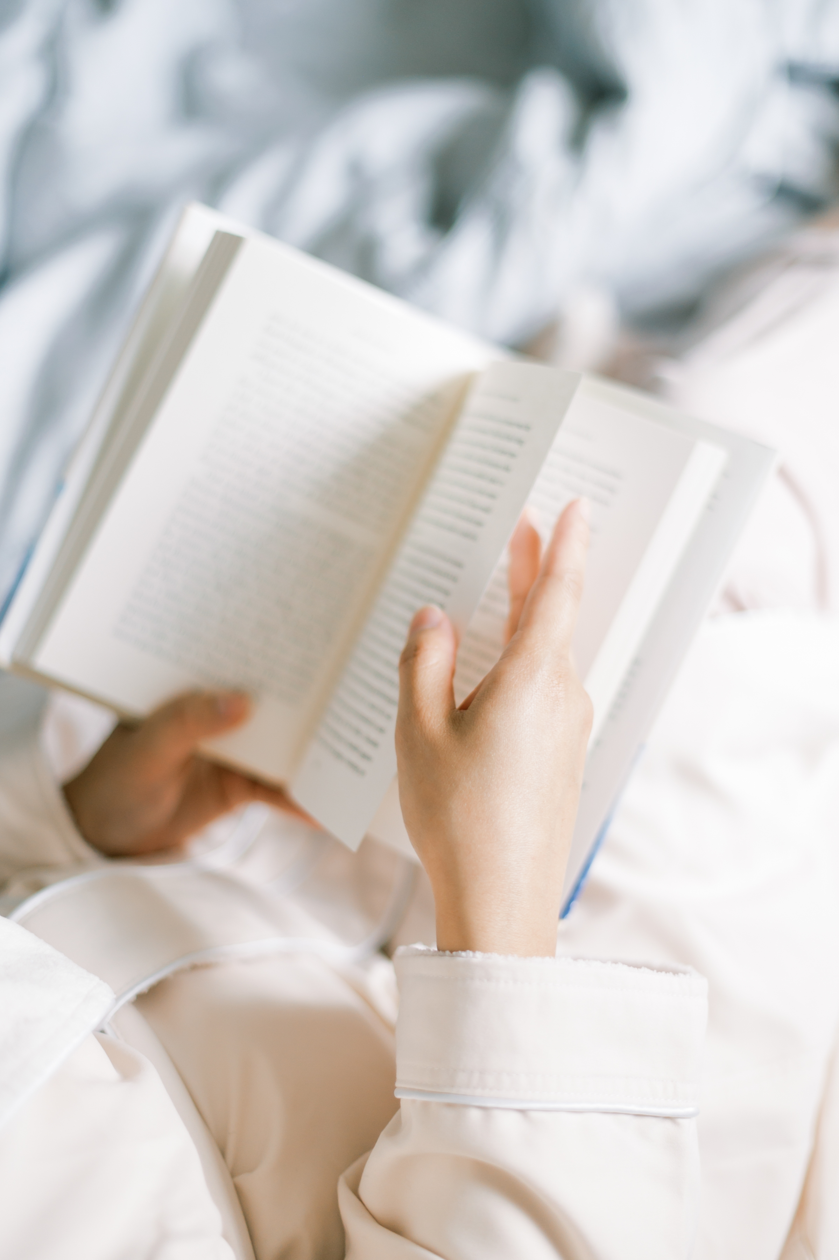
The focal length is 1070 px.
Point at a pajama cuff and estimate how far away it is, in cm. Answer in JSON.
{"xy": [548, 1033], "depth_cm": 35.3}
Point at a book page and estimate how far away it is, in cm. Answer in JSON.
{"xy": [263, 500], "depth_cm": 48.9}
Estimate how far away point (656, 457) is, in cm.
43.7
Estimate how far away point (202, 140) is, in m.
0.653
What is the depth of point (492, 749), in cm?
37.0
